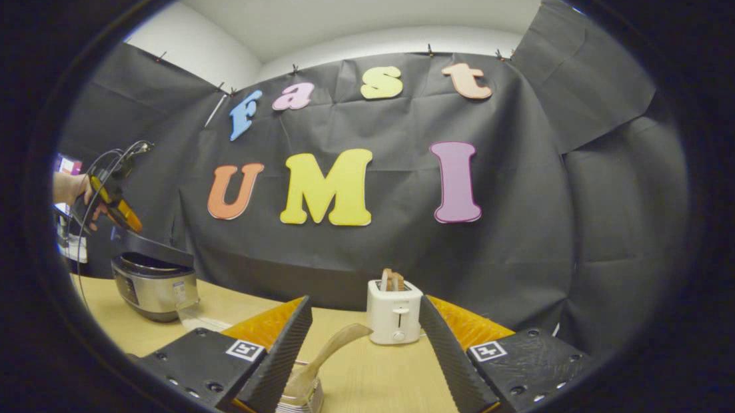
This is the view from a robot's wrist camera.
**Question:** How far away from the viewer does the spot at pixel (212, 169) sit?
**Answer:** Maybe 35.0 in.

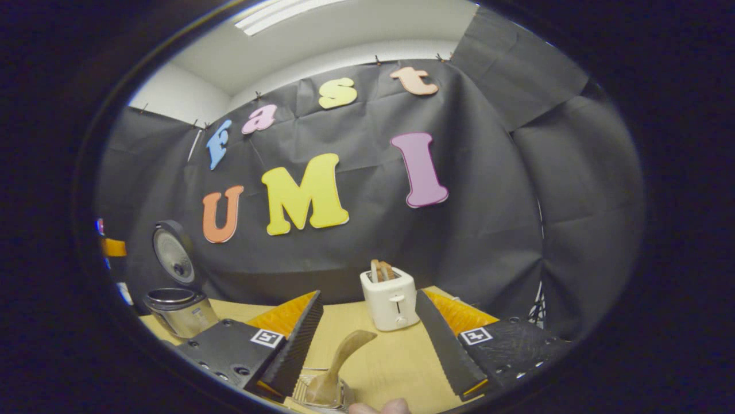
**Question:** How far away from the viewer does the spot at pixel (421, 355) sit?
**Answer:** Maybe 10.2 in.

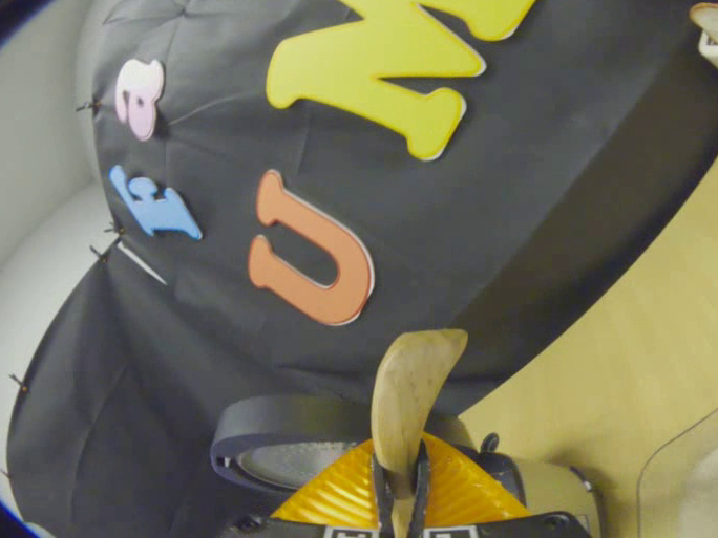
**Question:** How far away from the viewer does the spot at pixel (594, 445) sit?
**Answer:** Maybe 10.5 in.

